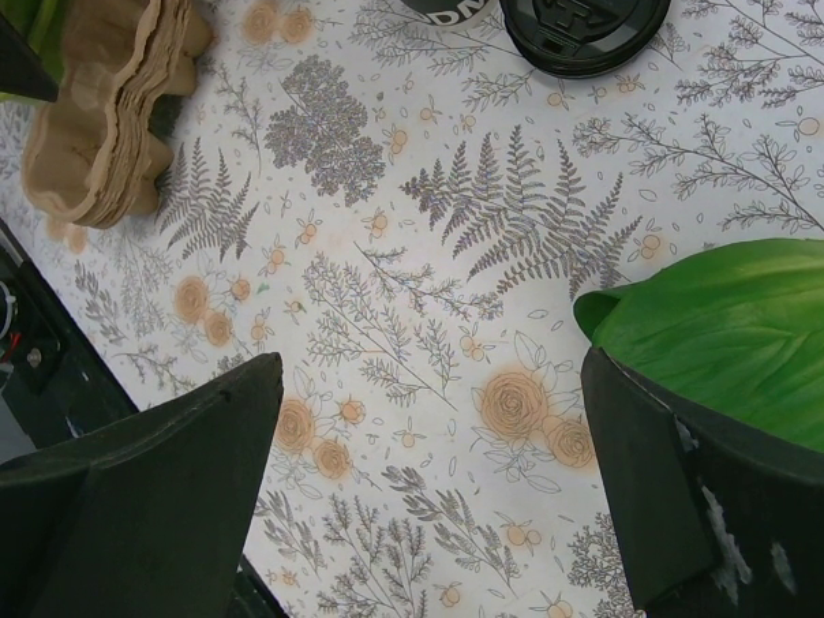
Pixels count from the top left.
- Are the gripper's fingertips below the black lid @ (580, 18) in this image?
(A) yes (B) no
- A
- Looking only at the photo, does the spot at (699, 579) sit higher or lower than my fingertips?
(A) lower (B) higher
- A
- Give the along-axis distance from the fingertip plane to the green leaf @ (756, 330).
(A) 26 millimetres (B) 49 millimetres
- B
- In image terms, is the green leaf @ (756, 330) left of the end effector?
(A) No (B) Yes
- A
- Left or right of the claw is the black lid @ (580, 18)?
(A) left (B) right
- B
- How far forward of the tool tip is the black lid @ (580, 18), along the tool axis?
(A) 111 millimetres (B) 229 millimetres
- B
